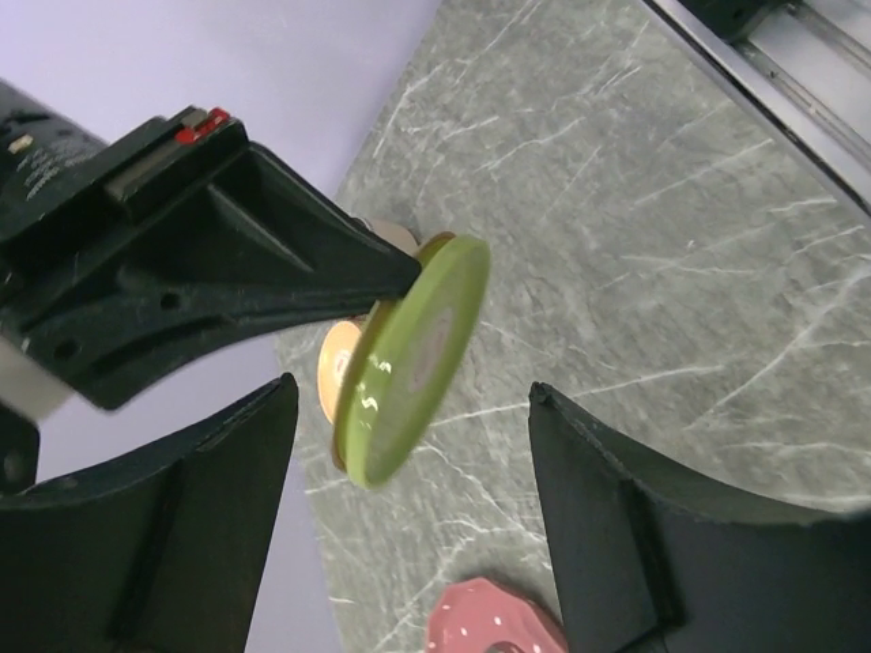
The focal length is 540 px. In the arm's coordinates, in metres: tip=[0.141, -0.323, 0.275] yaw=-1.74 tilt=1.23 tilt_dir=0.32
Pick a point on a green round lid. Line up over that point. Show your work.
Green round lid: at (410, 350)
Spot straight below the gripper: (787, 393)
Gap right in the image ≈ -0.025 m
Gap up in the image ≈ 0.015 m
Image right, in the arm's axes = (cos(yaw), sin(yaw)) = (cos(-1.74), sin(-1.74)) = (-0.168, -0.986)
Image up, in the arm's axes = (-sin(yaw), cos(yaw)) = (0.986, -0.168)
Move = gap right × image right + gap up × image up = -0.025 × (-0.168, -0.986) + 0.015 × (0.986, -0.168) = (0.019, 0.022) m
New position = tip + move = (0.141, -0.323) + (0.019, 0.022) = (0.160, -0.301) m
Length of the move = √(0.019² + 0.022²) = 0.029 m
Lined up already (within 0.02 m)? 0.029 ≥ 0.02, so no
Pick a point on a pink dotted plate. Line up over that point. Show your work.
Pink dotted plate: at (479, 618)
Spot straight below the gripper: (787, 393)
Gap right in the image ≈ -0.249 m
Gap up in the image ≈ -0.204 m
Image right, in the arm's axes = (cos(yaw), sin(yaw)) = (cos(-1.74), sin(-1.74)) = (-0.168, -0.986)
Image up, in the arm's axes = (-sin(yaw), cos(yaw)) = (0.986, -0.168)
Move = gap right × image right + gap up × image up = -0.249 × (-0.168, -0.986) + (-0.204) × (0.986, -0.168) = (-0.159, 0.280) m
New position = tip + move = (0.141, -0.323) + (-0.159, 0.280) = (-0.018, -0.043) m
Length of the move = √((-0.159)² + 0.280²) = 0.322 m
Lined up already (within 0.02 m)? 0.322 ≥ 0.02, so no
